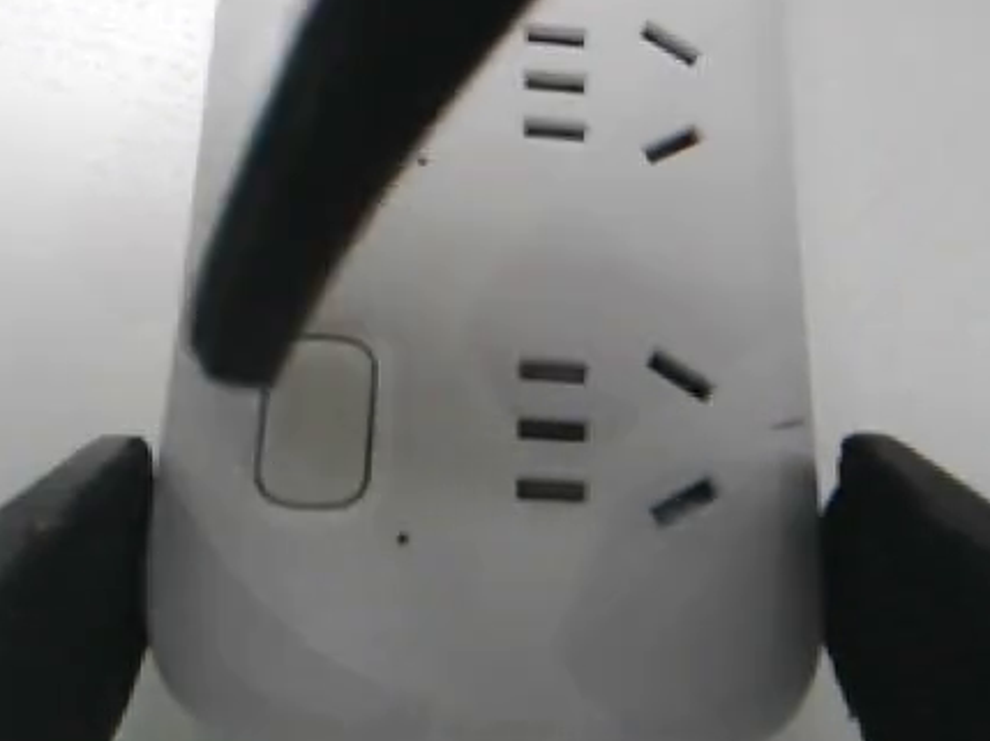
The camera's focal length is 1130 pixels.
Can I get the width of the end switch @ column 312, row 425? No need to be exact. Answer: approximately 1 cm
If you measured the end switch @ column 312, row 425 with a tape, what would you get along its longest side? No need to be exact. Answer: approximately 2 cm
What distance separates the end switch @ column 312, row 425 from the camera? No need to be exact. Answer: approximately 11 cm
Range to the power strip @ column 492, row 592? No need to be exact. Answer: approximately 11 cm
